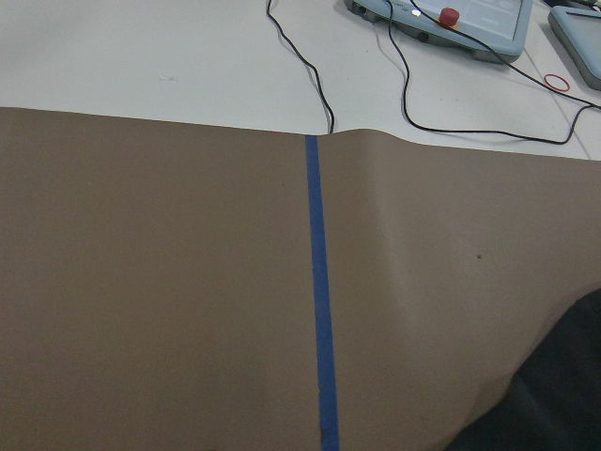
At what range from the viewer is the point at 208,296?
0.271 meters

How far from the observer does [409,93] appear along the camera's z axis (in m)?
0.613

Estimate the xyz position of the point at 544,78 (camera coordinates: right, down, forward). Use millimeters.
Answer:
(387, -238, 692)

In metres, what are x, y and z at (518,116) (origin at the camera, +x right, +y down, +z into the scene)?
(0.310, -0.158, 0.622)

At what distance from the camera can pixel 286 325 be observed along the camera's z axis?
267mm

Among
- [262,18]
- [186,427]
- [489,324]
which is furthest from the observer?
[262,18]

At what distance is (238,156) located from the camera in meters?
0.345

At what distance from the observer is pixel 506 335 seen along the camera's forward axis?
28.6 cm

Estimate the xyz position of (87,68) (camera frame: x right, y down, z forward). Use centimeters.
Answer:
(-26.2, -19.7, 53.6)

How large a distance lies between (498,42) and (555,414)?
595 mm

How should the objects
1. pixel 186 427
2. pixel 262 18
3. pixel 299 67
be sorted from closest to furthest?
pixel 186 427
pixel 299 67
pixel 262 18

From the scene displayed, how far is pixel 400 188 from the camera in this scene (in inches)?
13.77

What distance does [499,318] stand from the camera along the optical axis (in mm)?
293

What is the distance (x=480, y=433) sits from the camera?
24.4cm

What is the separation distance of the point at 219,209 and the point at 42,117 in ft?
0.532

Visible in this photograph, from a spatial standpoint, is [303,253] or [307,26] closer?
[303,253]

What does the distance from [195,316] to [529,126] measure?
555mm

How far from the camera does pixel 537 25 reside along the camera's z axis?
794 millimetres

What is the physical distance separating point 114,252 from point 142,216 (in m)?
0.032

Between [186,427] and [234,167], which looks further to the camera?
[234,167]

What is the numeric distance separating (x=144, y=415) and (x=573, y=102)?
0.721 metres

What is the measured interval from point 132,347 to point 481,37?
0.673 metres
